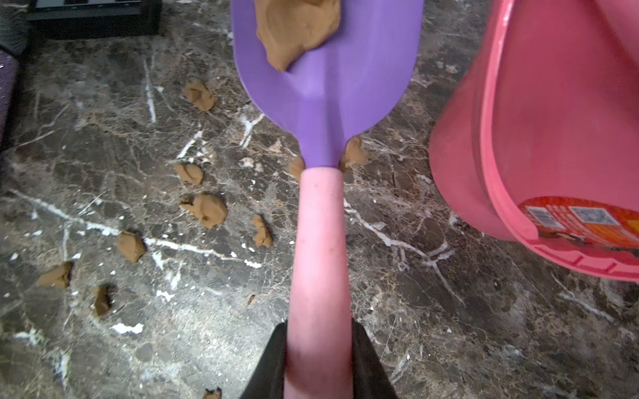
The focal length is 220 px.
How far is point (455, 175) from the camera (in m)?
0.187
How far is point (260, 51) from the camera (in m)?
0.092
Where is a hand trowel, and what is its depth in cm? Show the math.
Position in the image: (319, 242)
Endpoints: (326, 40), (326, 380)
Size in pixels = 380 - 40 = 340 px
Physical size ~ 11.1 cm
Distance from the camera = focal length * physical size / size in pixels = 220 * 11.1 / 340 = 7.2 cm
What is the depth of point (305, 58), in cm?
8.9
